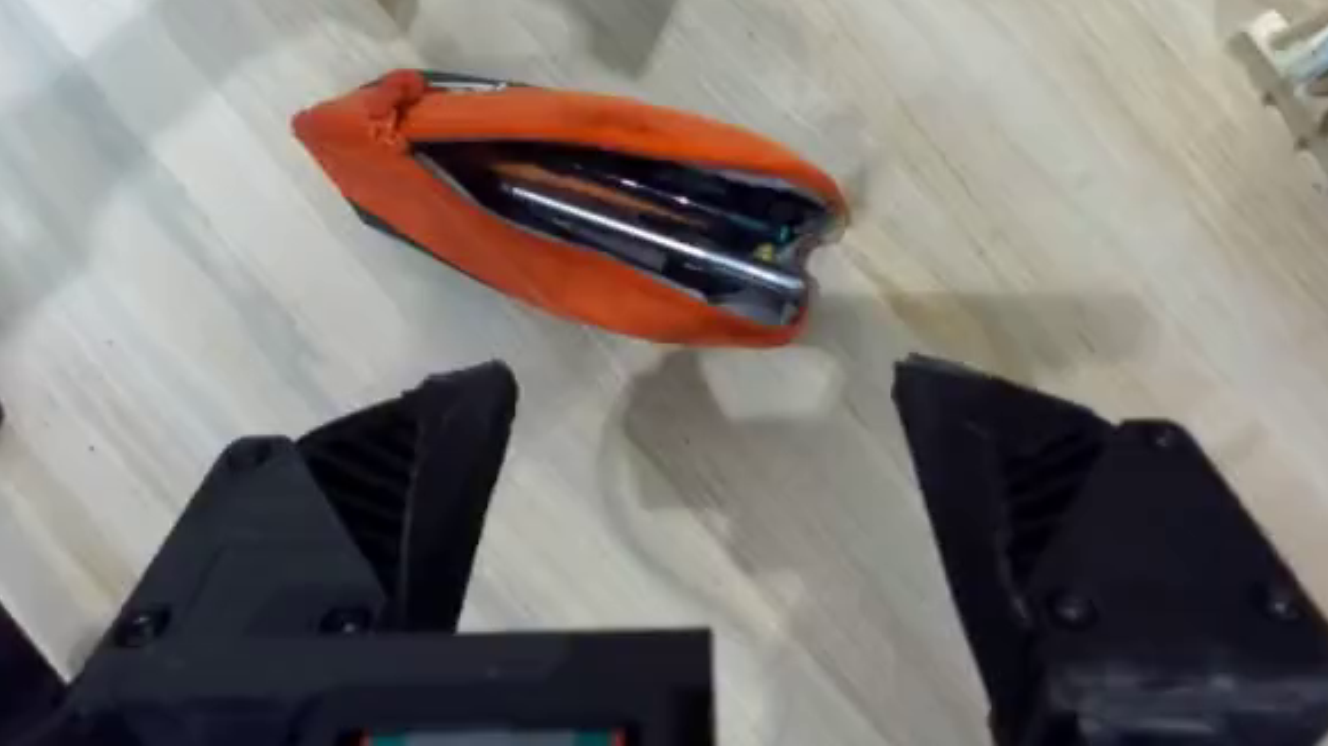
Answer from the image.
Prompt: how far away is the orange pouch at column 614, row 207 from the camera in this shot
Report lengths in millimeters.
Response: I'd estimate 362 millimeters.

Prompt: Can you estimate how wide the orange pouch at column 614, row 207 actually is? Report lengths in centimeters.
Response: 9 centimeters

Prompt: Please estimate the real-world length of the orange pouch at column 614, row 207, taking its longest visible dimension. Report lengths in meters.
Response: That's around 0.22 meters.

